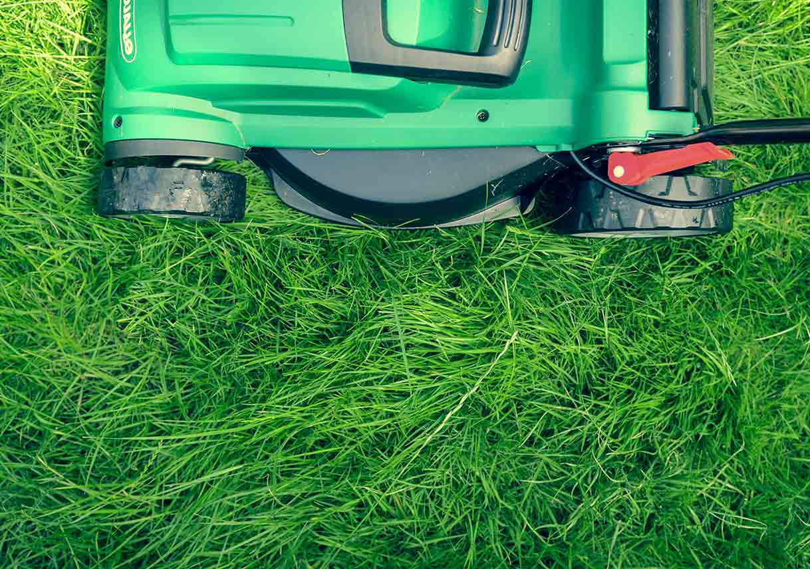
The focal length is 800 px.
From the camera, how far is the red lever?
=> Somewhere near 74.0 cm.
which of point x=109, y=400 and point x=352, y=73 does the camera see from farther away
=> Point x=109, y=400, it's more distant.
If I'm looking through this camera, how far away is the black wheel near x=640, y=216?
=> 78.0 cm, roughly.
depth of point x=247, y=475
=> 84.5 cm or so.
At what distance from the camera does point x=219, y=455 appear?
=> Around 85.1 cm.
